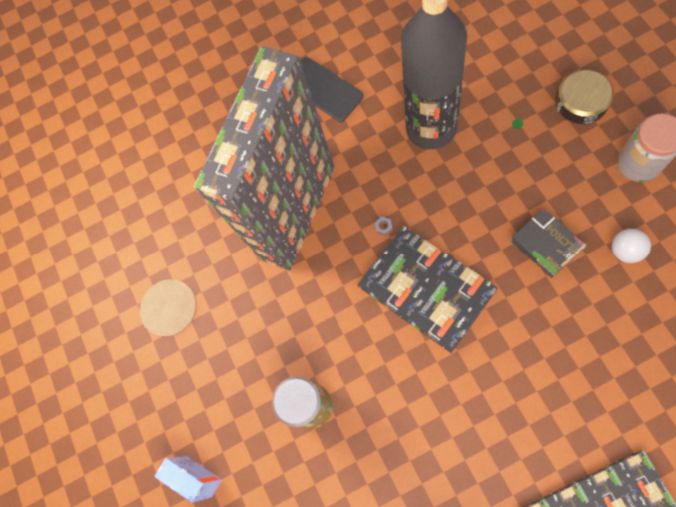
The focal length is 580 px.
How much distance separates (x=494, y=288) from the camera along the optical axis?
35.00 inches

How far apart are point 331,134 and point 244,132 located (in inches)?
13.87

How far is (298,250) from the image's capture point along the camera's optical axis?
96.2 centimetres

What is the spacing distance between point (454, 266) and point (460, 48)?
32.2 cm

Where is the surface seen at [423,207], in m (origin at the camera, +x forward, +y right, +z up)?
(0.961, 0.141, 0.076)

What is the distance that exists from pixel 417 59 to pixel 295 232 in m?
0.316

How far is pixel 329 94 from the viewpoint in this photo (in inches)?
40.97

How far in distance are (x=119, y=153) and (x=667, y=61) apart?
3.167 feet

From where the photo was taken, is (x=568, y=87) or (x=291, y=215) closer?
(x=291, y=215)

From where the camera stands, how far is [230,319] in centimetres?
94.9

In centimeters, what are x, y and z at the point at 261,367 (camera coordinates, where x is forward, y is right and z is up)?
(91.8, -12.1, -18.1)

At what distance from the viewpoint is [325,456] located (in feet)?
2.833

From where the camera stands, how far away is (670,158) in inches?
33.29

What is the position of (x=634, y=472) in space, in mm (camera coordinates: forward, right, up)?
(781, 404, -299)

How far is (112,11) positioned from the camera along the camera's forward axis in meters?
1.176

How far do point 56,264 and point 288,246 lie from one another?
0.430 m

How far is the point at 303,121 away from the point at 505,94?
0.401m

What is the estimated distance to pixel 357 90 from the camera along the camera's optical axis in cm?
103.5

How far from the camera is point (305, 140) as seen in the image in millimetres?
831
